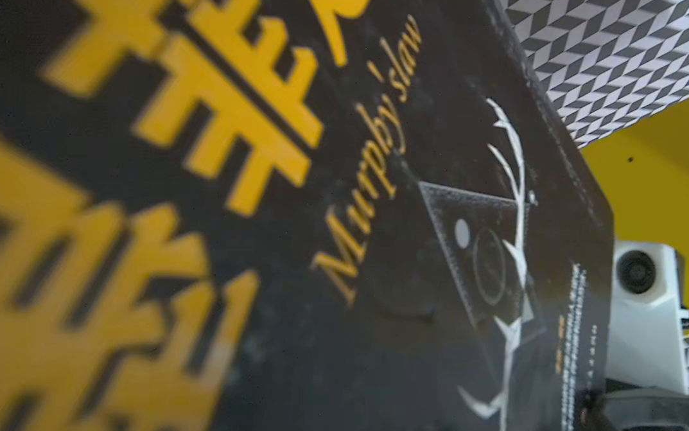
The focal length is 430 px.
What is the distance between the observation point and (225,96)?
60mm

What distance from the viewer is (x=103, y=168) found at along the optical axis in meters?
0.051

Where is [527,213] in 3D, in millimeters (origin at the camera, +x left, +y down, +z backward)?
(-55, 0, -121)

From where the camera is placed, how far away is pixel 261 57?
0.064m

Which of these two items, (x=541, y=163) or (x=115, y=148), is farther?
(x=541, y=163)

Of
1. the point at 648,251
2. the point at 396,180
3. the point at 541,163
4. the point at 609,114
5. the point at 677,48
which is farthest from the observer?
the point at 609,114

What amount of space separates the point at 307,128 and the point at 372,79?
20 mm

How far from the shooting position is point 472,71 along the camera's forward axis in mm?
111

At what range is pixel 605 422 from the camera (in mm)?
93

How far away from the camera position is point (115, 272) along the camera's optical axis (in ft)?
0.168

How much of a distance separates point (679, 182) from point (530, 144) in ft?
1.036

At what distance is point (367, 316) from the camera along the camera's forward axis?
73 millimetres

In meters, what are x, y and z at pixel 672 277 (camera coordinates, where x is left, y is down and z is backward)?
(-0.165, 0.030, -0.195)

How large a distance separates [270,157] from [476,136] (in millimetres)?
64

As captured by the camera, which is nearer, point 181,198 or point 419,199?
point 181,198

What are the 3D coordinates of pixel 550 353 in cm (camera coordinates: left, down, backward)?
(-6.2, 3.9, -12.4)

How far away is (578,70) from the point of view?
16.97 inches

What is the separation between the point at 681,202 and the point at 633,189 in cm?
4.0

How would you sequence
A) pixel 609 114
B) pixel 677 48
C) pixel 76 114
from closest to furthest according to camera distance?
pixel 76 114
pixel 677 48
pixel 609 114

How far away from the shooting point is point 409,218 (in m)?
0.084

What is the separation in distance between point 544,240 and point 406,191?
68mm

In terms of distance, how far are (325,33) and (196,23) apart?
0.023m

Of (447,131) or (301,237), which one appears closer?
(301,237)
